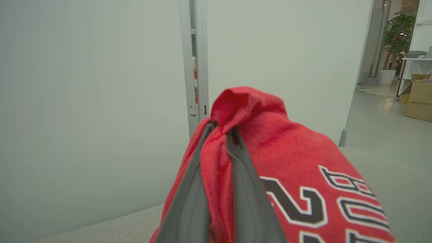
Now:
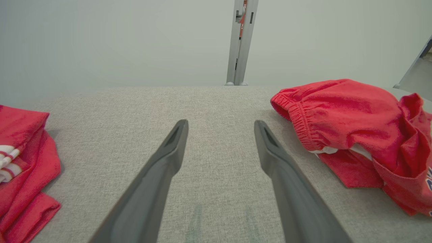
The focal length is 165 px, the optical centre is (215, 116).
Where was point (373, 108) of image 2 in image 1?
out of view
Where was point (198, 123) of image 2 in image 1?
out of view
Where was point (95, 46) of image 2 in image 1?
[34, 167]
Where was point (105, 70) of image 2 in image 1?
[47, 190]
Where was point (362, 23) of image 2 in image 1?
[299, 93]
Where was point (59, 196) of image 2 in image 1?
out of view
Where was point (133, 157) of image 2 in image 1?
out of view
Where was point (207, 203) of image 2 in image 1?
out of view
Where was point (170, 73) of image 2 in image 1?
[128, 176]
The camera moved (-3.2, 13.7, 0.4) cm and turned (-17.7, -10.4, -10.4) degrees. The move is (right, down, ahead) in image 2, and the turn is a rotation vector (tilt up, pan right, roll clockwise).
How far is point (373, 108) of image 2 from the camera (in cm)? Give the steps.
Same point in image 1: out of view, so can't triangulate
Depth by eye ≈ 16.5 cm
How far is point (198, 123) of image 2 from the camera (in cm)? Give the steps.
Same point in image 1: out of view, so can't triangulate
Depth by eye ≈ 25.1 cm
